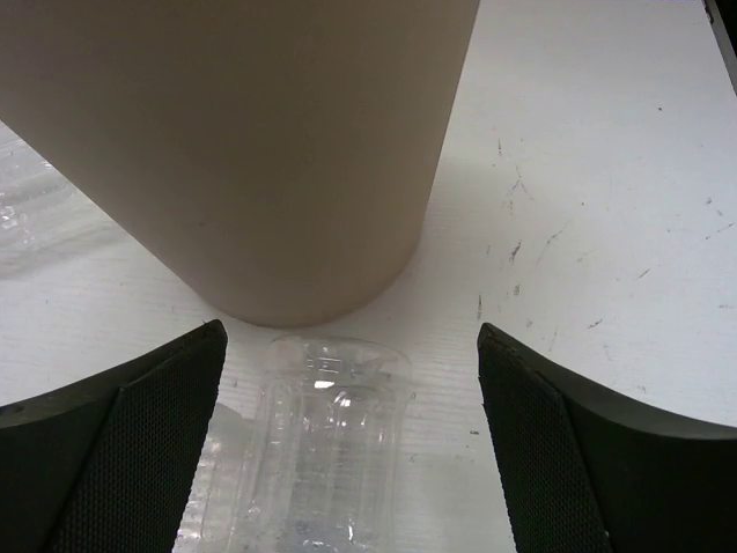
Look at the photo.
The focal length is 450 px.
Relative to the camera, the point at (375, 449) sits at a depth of 22.5 cm.
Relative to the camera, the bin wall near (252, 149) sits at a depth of 11.7 cm.
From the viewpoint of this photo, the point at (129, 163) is 12.1 cm away.
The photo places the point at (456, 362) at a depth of 24.4 cm.
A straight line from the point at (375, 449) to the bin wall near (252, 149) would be 16.4 cm long.
